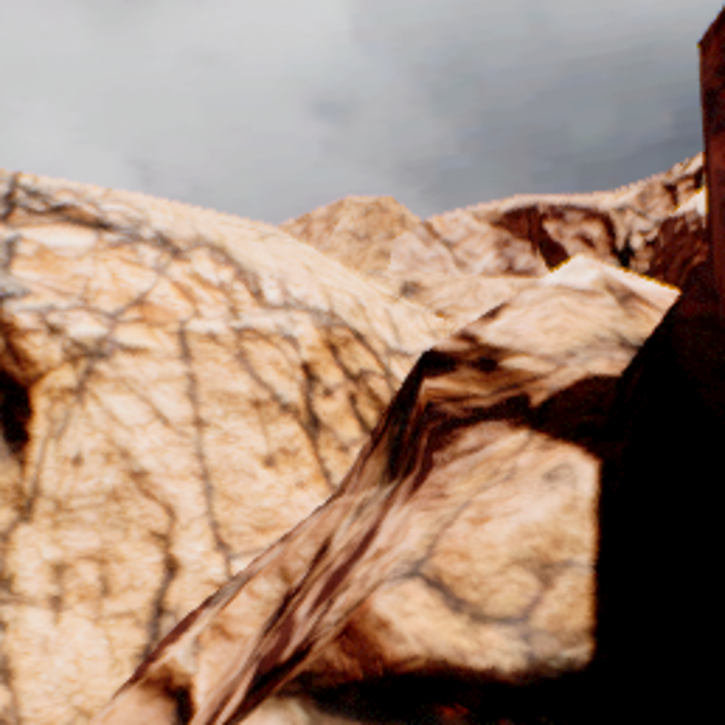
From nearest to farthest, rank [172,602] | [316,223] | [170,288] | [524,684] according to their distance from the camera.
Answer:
1. [524,684]
2. [172,602]
3. [170,288]
4. [316,223]

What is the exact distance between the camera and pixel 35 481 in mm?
14823

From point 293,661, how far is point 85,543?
10238 mm

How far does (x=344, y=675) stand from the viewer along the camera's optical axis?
4328 mm

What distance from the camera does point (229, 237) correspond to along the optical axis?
1836cm

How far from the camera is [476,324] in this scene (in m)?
7.65

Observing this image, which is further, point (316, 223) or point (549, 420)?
point (316, 223)

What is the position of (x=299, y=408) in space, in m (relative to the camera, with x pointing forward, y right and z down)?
(15.90, -0.99, 0.91)

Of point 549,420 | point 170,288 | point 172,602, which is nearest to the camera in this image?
point 549,420

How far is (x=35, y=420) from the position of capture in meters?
15.3

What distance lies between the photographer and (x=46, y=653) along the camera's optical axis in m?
13.5

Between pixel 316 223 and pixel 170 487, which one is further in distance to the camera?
pixel 316 223

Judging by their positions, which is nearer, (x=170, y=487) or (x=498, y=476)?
(x=498, y=476)

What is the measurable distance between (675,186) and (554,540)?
62340 millimetres

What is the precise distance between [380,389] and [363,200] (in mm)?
64848

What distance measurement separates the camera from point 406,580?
4.54m

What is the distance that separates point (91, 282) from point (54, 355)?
159 centimetres

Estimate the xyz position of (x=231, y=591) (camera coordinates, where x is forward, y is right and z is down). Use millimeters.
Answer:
(8245, -1171, 2122)

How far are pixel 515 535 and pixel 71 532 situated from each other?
442 inches

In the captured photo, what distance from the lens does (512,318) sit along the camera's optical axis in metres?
7.60

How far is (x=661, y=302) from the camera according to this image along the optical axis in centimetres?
835

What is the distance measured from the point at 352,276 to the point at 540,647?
15.9 m

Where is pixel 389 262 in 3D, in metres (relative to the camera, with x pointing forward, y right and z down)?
(77.27, 2.70, -7.36)
